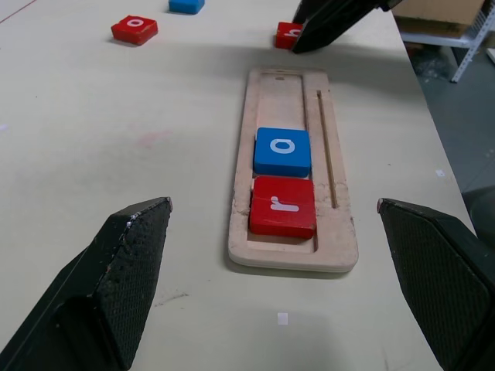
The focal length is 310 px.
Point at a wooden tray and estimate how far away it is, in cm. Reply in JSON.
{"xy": [286, 98], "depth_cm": 22.9}
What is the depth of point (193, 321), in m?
0.131
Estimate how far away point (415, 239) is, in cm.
8.1
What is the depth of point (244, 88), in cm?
24.3
